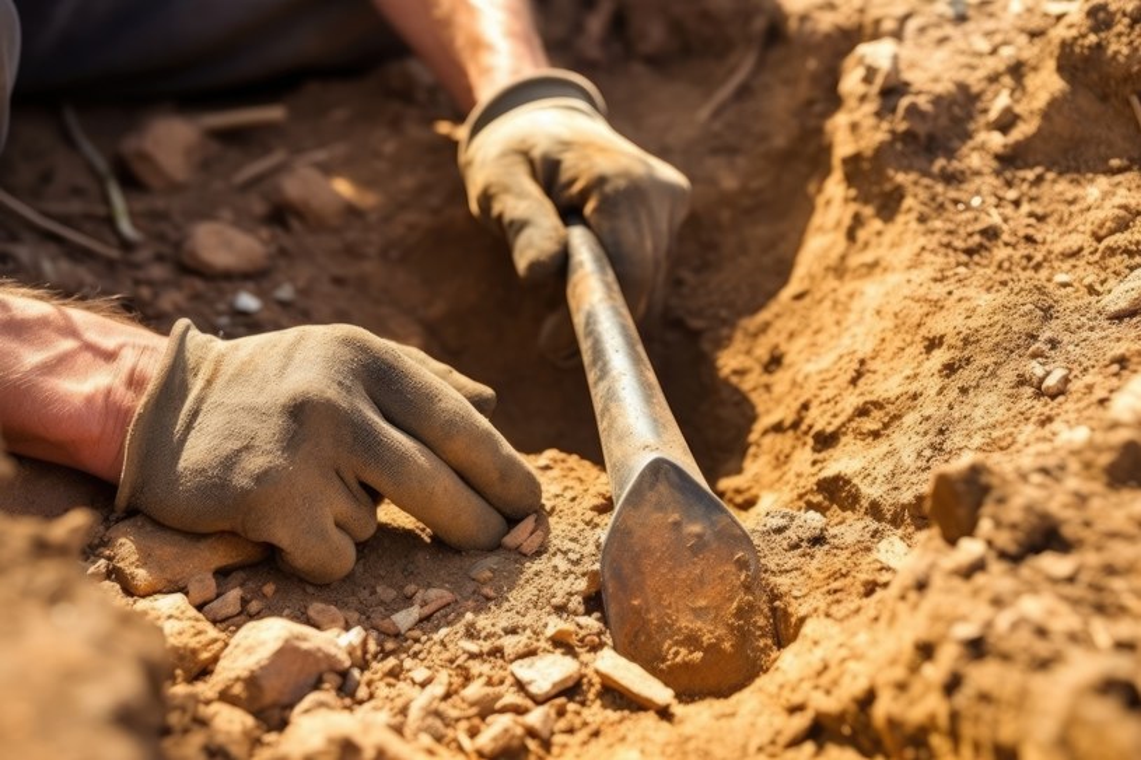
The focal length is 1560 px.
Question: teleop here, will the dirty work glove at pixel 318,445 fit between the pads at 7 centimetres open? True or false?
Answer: False

